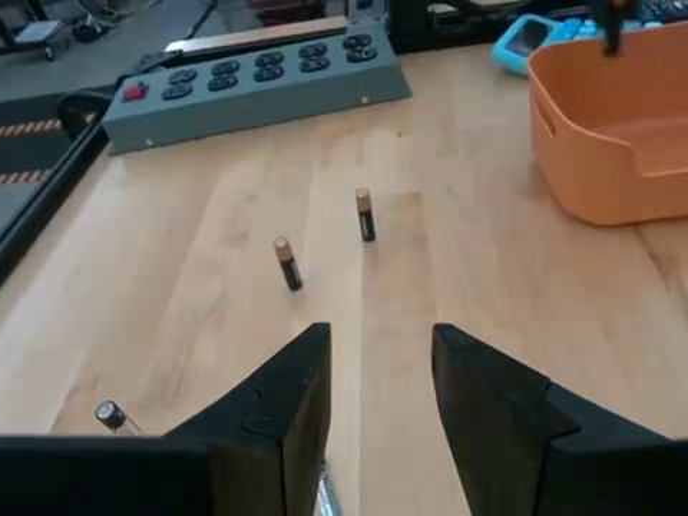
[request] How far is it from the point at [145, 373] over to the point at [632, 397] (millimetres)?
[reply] 280
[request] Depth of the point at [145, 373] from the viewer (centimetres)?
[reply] 29.4
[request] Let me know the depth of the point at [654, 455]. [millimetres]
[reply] 42
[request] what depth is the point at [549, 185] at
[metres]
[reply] 0.347
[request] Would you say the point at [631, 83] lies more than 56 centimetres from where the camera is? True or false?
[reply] False
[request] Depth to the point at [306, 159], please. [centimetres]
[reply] 44.3
